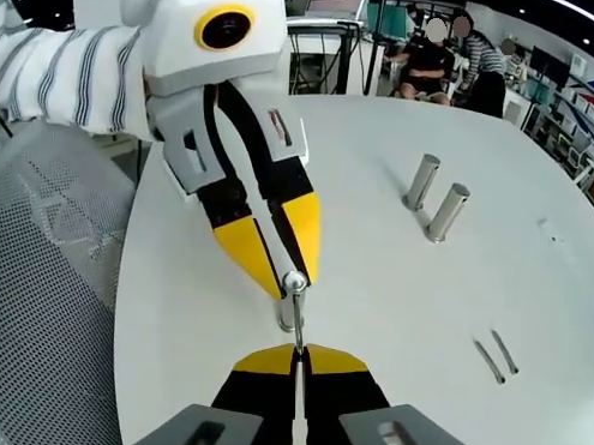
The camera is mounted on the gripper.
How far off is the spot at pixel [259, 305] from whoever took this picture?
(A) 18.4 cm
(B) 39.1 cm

A

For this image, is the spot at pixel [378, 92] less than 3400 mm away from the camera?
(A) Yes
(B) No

A

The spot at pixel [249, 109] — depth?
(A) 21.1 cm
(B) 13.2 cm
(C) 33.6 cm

B

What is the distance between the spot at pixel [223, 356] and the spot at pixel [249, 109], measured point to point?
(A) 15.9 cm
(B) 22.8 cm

A

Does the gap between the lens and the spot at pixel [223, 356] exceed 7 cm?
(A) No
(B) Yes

B

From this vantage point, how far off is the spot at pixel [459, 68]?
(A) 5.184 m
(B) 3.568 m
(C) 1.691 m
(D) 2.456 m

D

